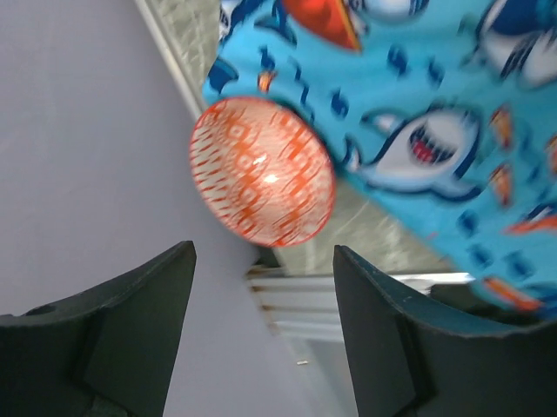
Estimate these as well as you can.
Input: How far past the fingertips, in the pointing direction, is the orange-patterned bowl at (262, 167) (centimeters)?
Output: 13.2 cm.
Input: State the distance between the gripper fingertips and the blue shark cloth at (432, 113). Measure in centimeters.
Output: 11.4 cm.
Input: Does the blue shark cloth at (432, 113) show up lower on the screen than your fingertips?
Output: No.
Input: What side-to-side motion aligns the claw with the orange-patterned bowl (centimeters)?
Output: 0.9 cm left.
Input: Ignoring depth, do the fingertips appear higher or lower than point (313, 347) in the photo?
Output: Higher.
